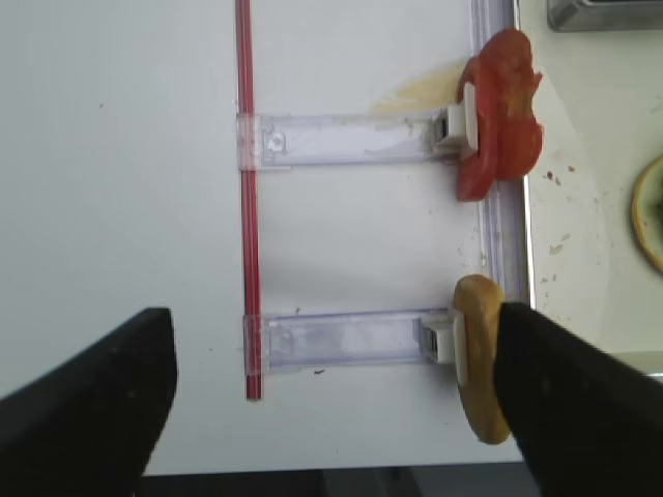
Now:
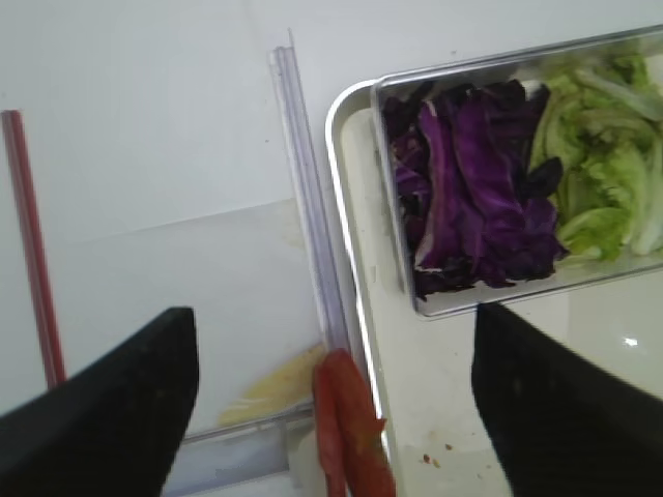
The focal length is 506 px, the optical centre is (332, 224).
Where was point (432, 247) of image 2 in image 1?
out of view
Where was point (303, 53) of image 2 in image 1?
out of view
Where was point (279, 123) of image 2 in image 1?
out of view
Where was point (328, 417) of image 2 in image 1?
[486, 83]
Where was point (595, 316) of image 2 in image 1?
out of view
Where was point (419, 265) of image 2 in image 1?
out of view
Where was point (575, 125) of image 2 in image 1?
out of view
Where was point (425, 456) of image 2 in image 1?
[549, 172]
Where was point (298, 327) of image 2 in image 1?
[452, 43]
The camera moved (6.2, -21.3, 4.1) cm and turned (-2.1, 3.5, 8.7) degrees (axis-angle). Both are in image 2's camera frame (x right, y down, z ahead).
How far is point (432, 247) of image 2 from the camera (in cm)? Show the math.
Same point in image 1: out of view, so can't triangulate
Estimated depth: about 28.6 cm
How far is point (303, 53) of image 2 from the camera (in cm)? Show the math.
Same point in image 1: out of view, so can't triangulate
Estimated depth: about 31.6 cm
